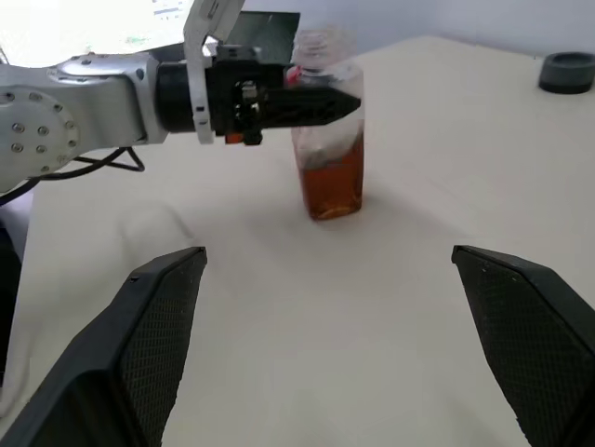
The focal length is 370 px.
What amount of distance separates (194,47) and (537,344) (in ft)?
0.734

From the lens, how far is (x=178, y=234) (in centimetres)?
35.6

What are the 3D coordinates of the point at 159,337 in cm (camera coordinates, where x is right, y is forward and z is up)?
(-2.6, 7.0, -2.2)

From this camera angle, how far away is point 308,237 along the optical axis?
0.328 metres

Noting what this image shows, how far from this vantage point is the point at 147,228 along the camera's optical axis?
0.371m

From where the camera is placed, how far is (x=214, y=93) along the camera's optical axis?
23.9cm

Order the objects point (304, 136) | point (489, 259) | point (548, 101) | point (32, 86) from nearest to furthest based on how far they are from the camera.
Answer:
point (489, 259) → point (32, 86) → point (304, 136) → point (548, 101)

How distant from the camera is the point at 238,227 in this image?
1.151 feet

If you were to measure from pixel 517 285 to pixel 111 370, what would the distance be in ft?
0.254

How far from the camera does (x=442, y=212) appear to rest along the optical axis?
0.329 meters

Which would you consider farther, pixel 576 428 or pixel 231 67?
pixel 231 67

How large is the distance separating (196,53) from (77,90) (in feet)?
0.254

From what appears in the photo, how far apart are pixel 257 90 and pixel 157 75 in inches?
2.60

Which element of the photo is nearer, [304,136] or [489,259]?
[489,259]

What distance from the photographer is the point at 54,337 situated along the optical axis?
0.916 feet

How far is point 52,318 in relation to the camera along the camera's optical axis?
0.966 ft

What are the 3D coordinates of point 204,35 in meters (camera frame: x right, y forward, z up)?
(-0.054, 0.215, 0.113)

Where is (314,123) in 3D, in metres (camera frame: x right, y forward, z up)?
(0.014, 0.254, 0.071)

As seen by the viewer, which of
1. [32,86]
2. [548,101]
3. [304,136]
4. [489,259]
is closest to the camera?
[489,259]

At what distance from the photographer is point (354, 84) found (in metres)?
0.255

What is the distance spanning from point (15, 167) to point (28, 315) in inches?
5.62

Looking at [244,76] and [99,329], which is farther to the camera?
[244,76]

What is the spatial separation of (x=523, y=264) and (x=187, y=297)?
0.077m
